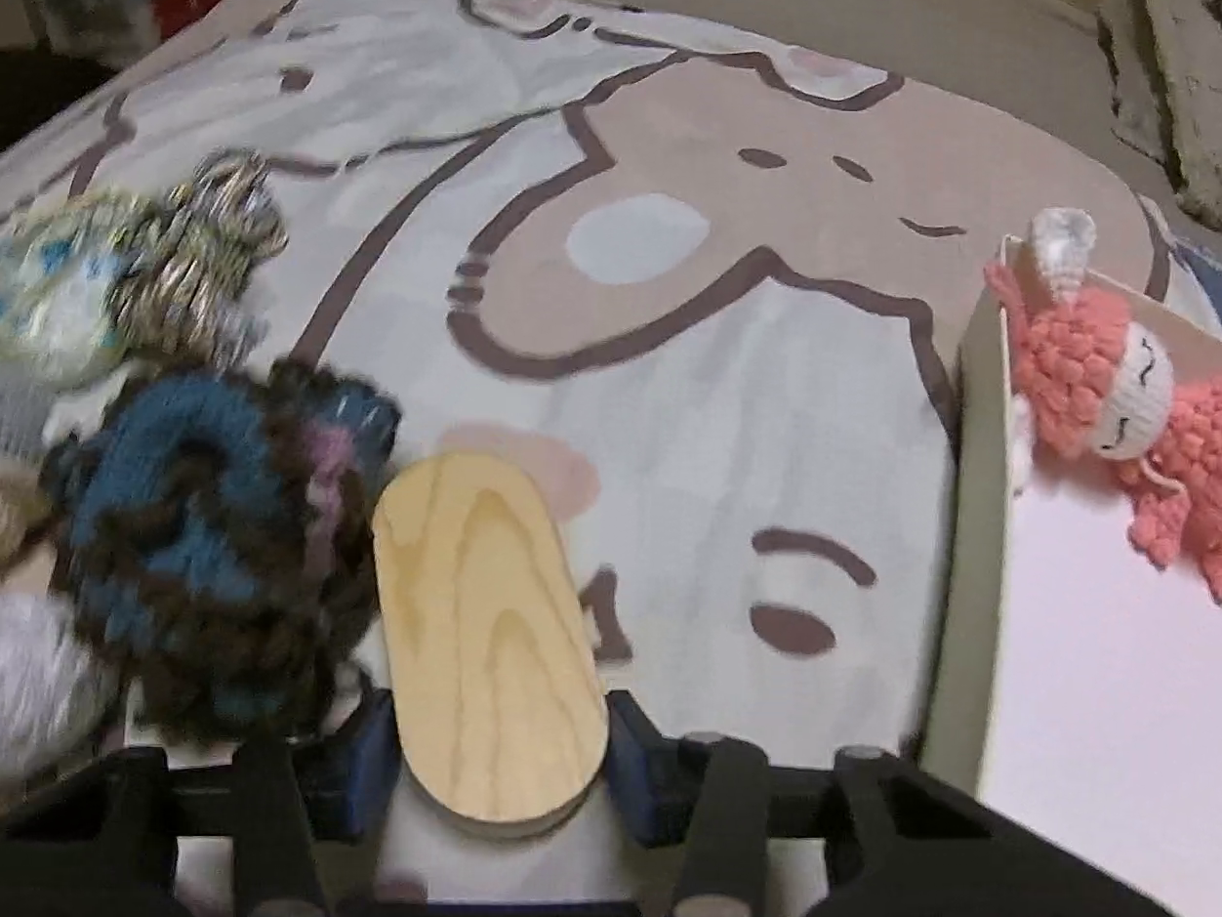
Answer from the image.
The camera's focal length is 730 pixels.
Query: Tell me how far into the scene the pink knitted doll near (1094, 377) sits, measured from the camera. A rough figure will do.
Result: 6 inches
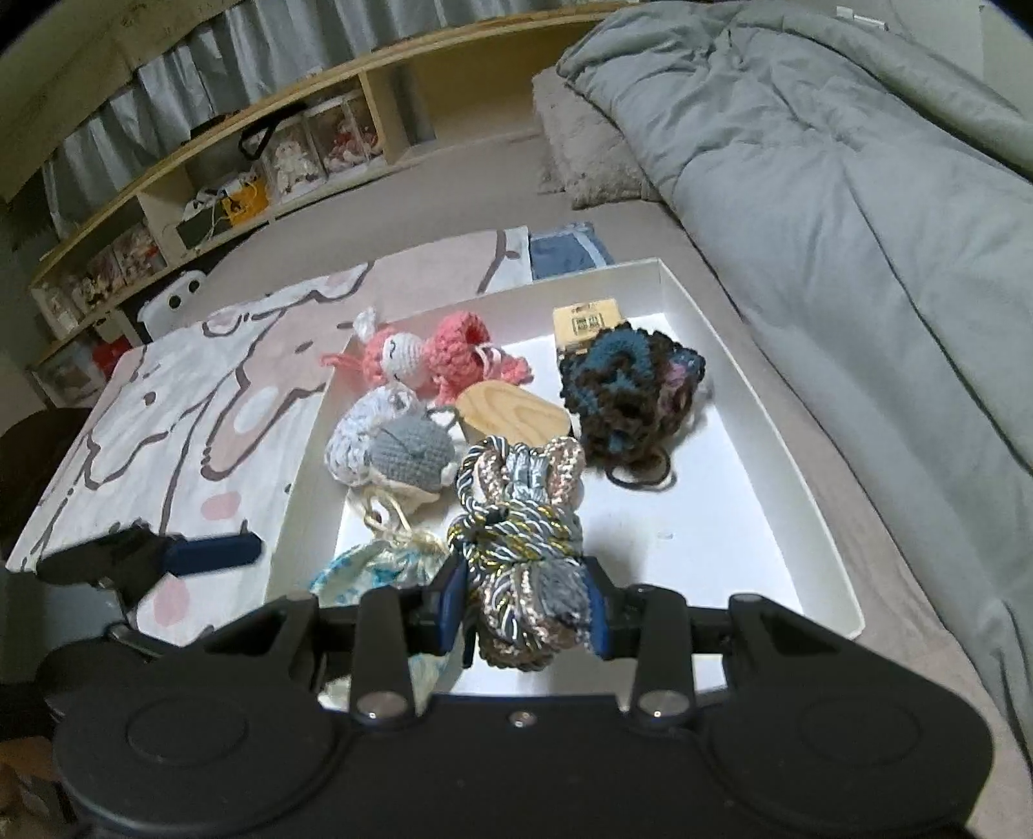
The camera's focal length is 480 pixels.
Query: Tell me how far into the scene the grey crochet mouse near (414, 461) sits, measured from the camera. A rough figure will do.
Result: 10 inches
